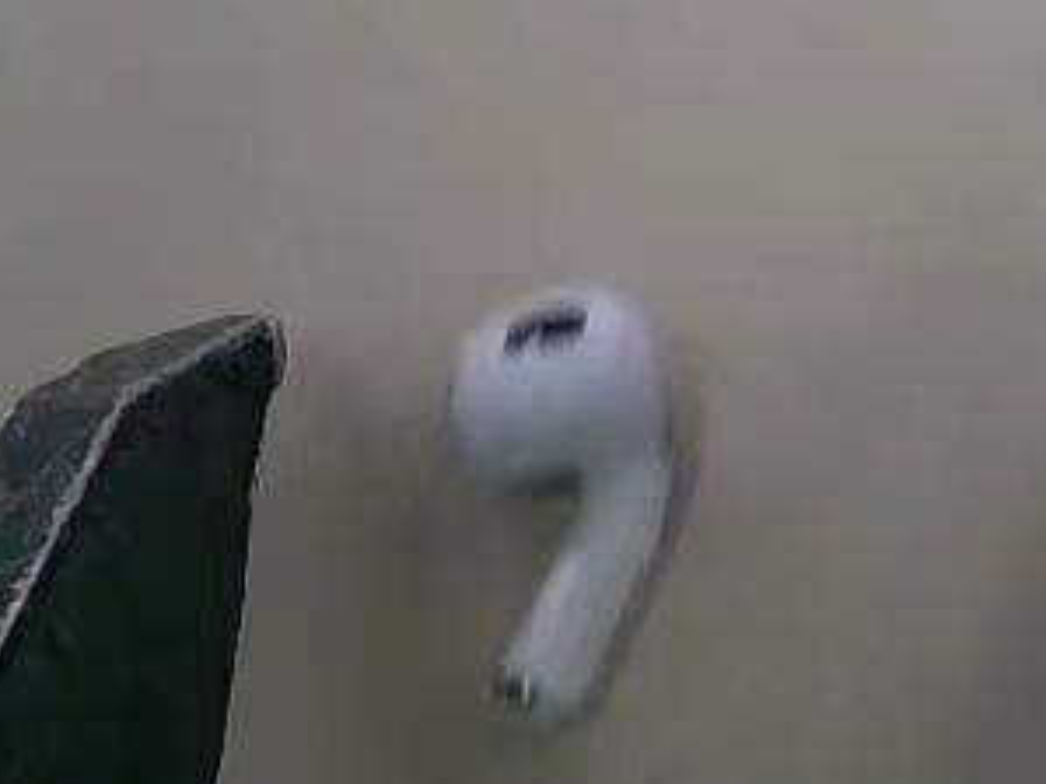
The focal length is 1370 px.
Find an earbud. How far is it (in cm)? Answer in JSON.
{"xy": [561, 467], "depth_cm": 10.1}
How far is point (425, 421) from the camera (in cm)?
10.7
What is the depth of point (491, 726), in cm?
10.1
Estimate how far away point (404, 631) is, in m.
0.103
